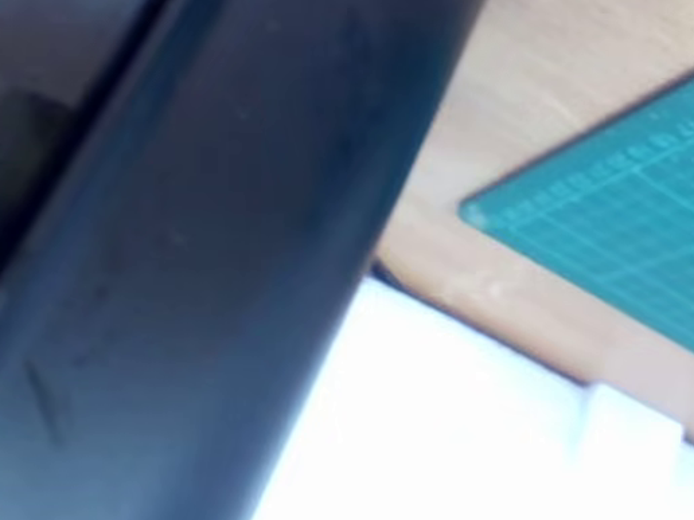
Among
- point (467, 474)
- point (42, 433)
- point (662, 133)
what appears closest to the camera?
point (42, 433)

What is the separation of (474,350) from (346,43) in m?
0.457

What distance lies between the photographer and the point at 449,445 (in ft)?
2.089

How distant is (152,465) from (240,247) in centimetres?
4.4

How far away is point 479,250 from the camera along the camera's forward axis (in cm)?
56.0

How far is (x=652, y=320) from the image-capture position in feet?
1.785

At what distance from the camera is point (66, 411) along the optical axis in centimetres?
17.5

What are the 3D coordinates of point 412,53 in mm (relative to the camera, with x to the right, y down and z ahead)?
(15, -50, 238)

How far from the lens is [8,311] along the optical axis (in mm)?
168

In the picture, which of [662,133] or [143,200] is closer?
[143,200]

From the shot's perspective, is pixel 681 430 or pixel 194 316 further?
pixel 681 430

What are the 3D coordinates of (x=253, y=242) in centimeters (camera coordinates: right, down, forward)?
(-1.9, -0.3, 20.4)

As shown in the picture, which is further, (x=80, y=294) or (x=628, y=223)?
(x=628, y=223)

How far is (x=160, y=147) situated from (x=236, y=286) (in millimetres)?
31

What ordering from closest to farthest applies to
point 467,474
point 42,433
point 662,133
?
point 42,433, point 662,133, point 467,474

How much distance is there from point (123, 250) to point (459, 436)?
0.485m

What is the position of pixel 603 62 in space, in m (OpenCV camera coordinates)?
(0.096, -0.075, 0.368)

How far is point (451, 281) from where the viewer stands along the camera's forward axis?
2.023 ft

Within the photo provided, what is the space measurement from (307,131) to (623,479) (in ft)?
1.722

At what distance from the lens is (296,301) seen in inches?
8.41

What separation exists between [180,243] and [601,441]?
20.92 inches

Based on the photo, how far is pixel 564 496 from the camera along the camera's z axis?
656 mm

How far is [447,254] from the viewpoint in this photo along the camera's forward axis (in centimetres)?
58.1
